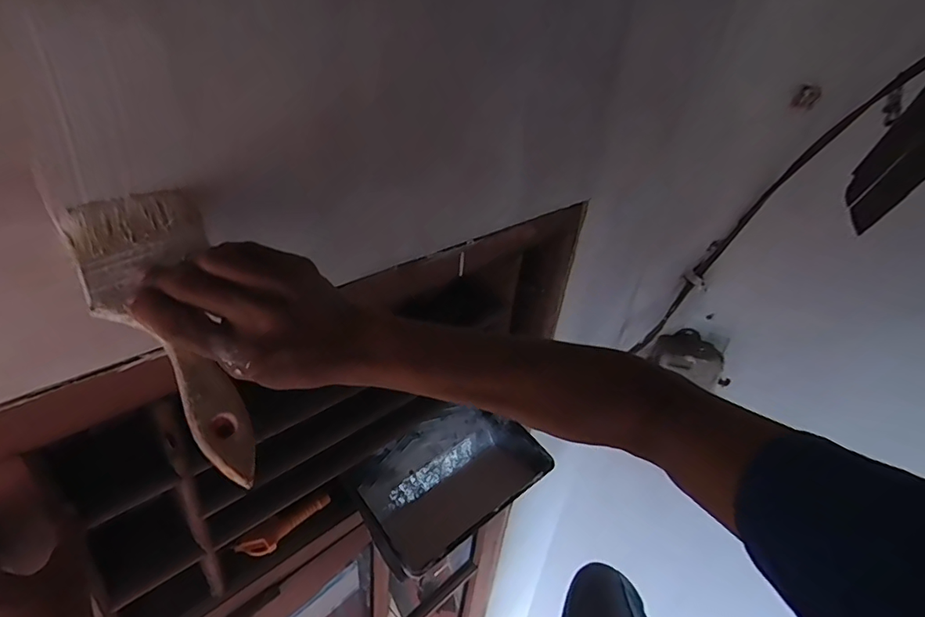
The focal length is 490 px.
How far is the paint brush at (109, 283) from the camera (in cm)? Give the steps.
Edges: (169, 188), (245, 489)
Actual span parallel to the image plane ≈ 17.1 cm
Span in pixels = √((245 - 169)² + (489 - 188)²) = 310 px
Depth = focal length × actual span / span in pixels = 490 × 17.1 / 310 = 27.0 cm
